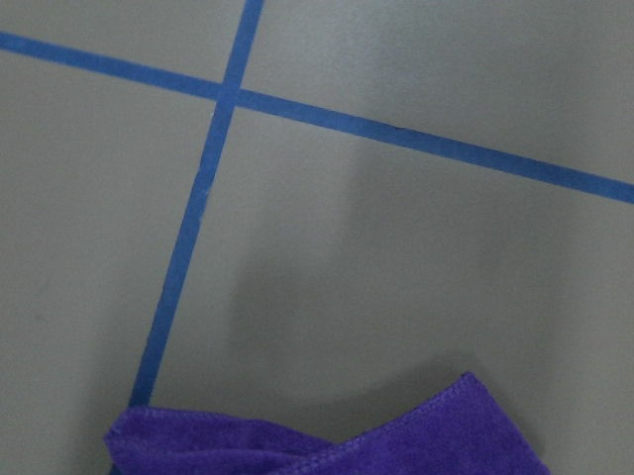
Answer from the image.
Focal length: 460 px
The camera depth at pixel x=477, y=152 is 240 mm.
The camera depth at pixel x=65, y=191 is 241 mm.
The camera depth at pixel x=296, y=264 is 236 mm.
